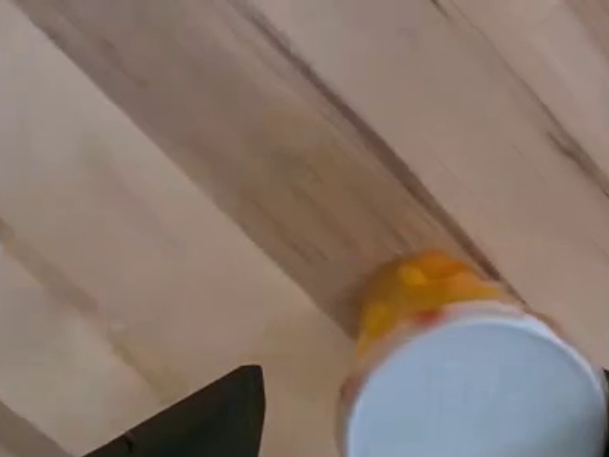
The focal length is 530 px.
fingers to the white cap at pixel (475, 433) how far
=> Right now, the white cap at pixel (475, 433) is 2.1 cm from the gripper tips.
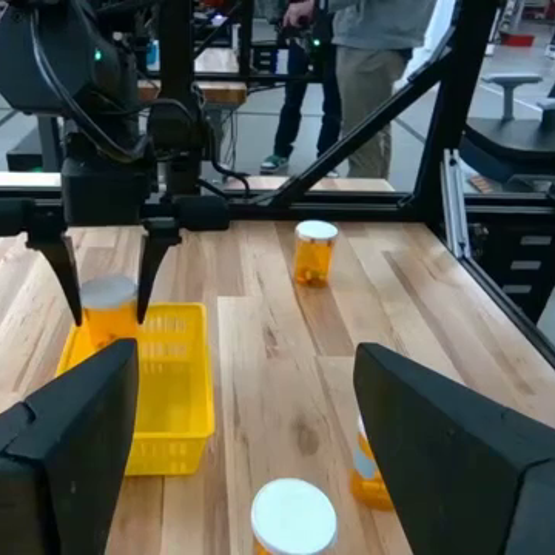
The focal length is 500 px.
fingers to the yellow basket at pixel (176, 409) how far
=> Right now, the yellow basket at pixel (176, 409) is 31.8 cm from the gripper tips.
